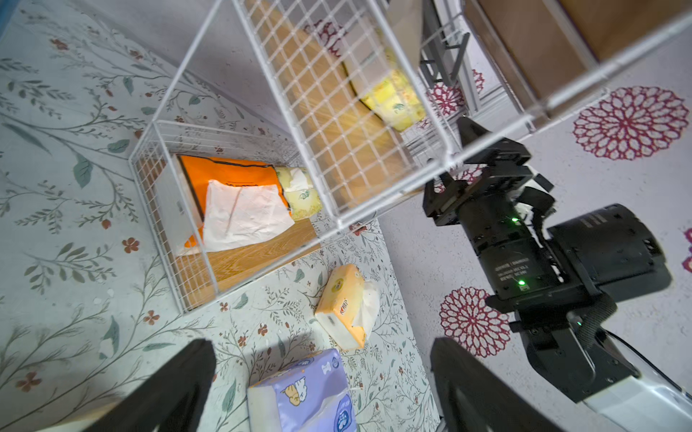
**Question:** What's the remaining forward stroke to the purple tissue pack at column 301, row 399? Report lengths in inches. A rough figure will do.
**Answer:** 4 inches

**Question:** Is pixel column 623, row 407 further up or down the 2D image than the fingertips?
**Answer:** down

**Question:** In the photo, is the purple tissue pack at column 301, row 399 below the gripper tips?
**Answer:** yes

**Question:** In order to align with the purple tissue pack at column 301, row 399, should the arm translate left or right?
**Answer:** left

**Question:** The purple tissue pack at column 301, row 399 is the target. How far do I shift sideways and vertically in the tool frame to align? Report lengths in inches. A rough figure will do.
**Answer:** 1 inch left / 9 inches down

